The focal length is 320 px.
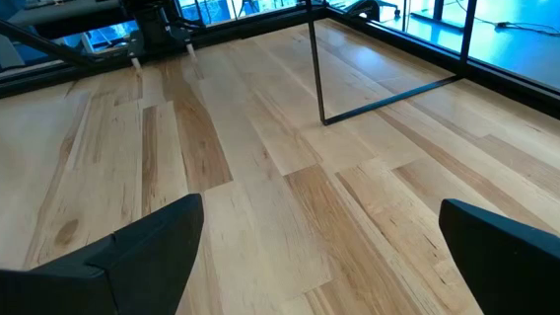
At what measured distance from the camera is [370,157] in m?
0.308

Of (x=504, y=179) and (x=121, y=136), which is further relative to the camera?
(x=121, y=136)

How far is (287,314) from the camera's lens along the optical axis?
0.658ft

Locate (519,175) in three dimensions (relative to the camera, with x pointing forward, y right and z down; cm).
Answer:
(25.6, 20.2, 1.5)

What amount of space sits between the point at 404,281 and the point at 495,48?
2865mm

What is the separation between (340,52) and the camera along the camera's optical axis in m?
0.533

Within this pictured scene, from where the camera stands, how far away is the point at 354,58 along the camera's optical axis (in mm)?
505

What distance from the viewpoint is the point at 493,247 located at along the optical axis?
0.269ft

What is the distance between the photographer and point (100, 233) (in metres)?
0.288

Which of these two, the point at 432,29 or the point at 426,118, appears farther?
the point at 432,29

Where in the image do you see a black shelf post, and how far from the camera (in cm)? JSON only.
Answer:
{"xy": [316, 66], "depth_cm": 32.7}

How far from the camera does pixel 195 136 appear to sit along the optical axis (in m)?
0.394

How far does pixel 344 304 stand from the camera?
7.82 inches

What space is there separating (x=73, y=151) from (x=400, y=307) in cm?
41.3

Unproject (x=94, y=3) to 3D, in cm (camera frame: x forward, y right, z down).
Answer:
(93.0, -52.8, -43.8)

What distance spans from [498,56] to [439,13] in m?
1.105

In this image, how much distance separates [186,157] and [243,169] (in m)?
0.076

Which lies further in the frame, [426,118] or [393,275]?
[426,118]
